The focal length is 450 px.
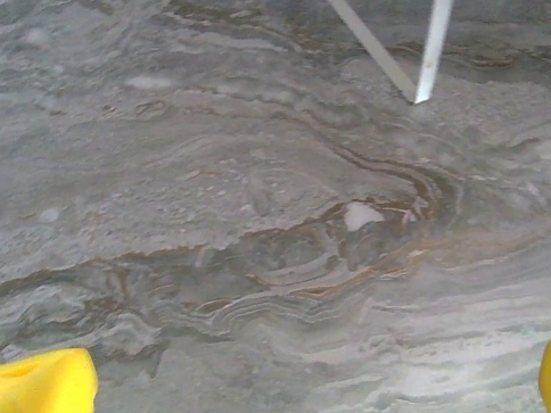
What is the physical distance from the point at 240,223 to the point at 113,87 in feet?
0.486

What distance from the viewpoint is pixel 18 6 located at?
37.8 centimetres

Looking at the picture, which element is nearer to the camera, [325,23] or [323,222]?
[323,222]

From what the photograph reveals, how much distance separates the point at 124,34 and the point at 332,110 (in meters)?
0.178

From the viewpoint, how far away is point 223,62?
1.076ft

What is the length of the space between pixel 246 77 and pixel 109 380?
20.9 cm

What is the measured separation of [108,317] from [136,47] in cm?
20.9

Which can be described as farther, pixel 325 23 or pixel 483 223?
pixel 325 23

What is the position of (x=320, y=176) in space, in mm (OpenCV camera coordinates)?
(27, -18, 269)

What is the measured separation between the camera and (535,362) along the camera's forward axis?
204mm

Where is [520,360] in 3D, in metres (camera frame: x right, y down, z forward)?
(0.117, 0.074, 0.205)

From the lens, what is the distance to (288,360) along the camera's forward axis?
214 mm

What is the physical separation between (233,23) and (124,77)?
0.095 m

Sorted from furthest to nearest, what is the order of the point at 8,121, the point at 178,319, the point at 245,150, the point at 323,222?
the point at 8,121 > the point at 245,150 > the point at 323,222 > the point at 178,319

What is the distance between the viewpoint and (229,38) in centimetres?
34.2

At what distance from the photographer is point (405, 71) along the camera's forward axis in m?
0.311

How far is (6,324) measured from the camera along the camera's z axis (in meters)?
0.235

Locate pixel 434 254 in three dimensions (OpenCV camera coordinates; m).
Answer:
(0.086, 0.026, 0.237)

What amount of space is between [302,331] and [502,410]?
0.321ft

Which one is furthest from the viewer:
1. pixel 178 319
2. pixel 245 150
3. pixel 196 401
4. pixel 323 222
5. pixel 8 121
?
pixel 8 121

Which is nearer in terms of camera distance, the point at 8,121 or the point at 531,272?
the point at 531,272

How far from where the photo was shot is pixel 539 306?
0.714 ft

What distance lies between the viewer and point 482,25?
0.333 meters
